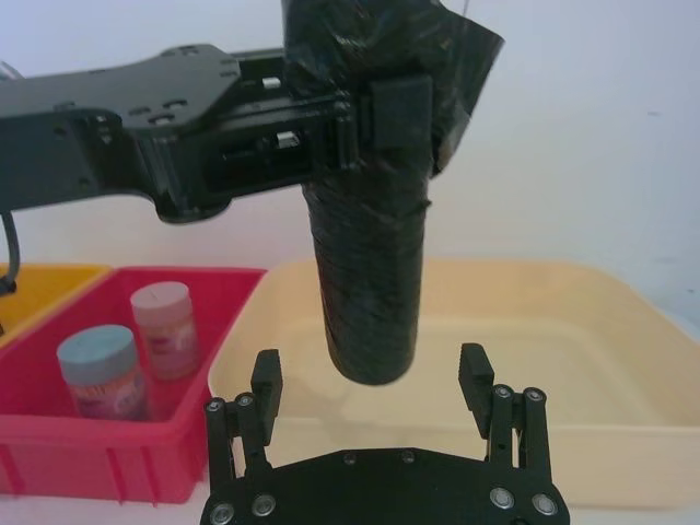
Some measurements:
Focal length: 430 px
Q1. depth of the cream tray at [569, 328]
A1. Around 47.9cm.

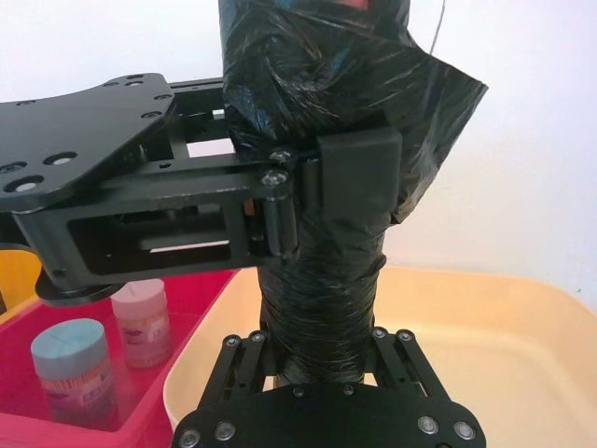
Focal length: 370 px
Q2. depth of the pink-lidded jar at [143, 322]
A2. Around 35.0cm.

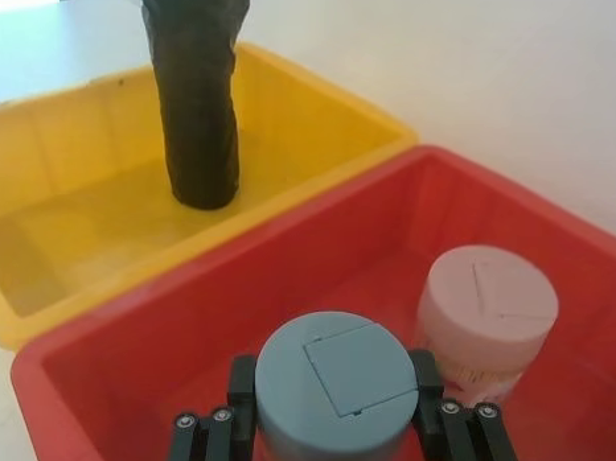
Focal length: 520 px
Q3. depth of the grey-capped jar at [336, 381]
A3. Around 16.1cm.

